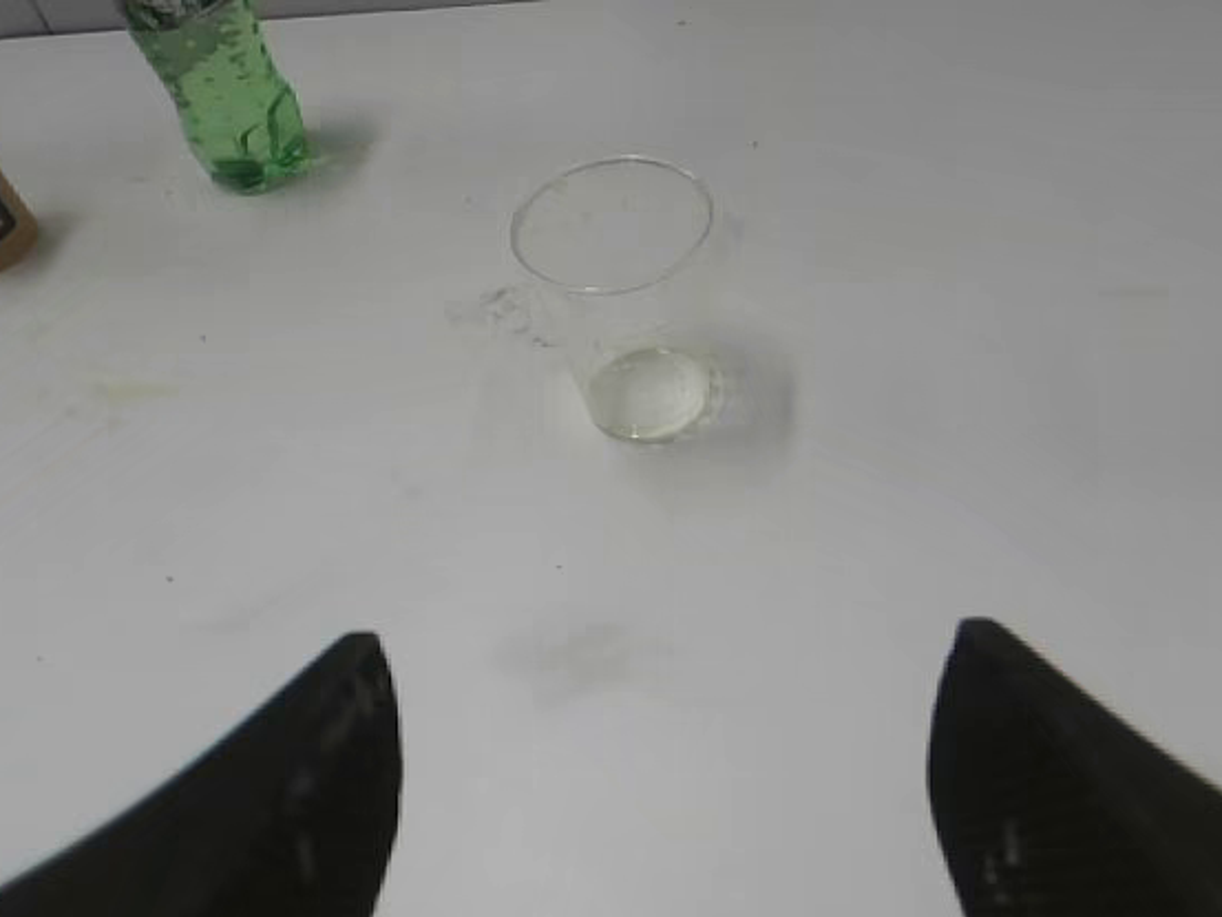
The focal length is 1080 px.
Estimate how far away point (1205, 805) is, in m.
0.08
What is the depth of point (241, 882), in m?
0.08
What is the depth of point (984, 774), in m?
0.11
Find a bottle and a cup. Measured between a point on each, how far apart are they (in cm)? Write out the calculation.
Bottle: at (239, 111), depth ≈ 54.3 cm
Cup: at (613, 233), depth ≈ 41.0 cm
Offset across the image ≈ 21.4 cm
Depth offset = 54.3 − 41.0 = 13.3 cm
Total distance = √(offset across the image² + depth offset²) = √(21.4² + 13.3²) = 25.2 cm
